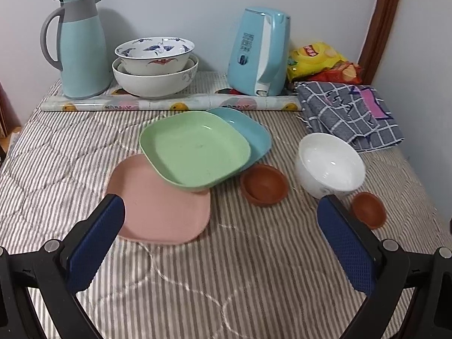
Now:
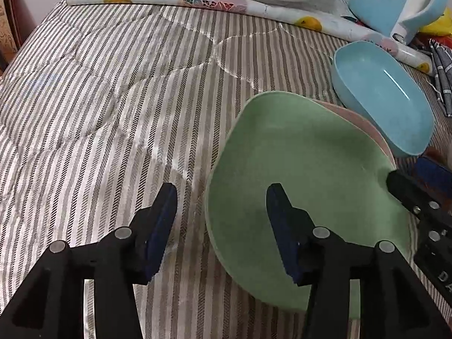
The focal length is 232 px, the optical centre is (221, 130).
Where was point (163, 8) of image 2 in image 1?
[95, 113]
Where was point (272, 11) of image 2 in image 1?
[154, 105]
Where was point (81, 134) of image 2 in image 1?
[55, 181]
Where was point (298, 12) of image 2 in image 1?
[170, 102]
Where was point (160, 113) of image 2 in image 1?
[90, 170]
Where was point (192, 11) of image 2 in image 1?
[110, 113]
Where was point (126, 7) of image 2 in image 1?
[75, 113]
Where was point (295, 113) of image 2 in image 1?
[145, 161]
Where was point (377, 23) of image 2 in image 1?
[242, 87]
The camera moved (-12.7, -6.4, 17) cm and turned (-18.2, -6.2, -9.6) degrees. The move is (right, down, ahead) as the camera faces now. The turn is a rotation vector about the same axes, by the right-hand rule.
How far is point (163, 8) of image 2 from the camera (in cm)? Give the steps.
In image 1: (95, 113)
Lens distortion: too large to triangulate
Depth: about 25.0 cm
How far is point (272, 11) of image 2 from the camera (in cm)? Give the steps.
In image 1: (154, 105)
Lens distortion: too large to triangulate
Depth: about 24.8 cm
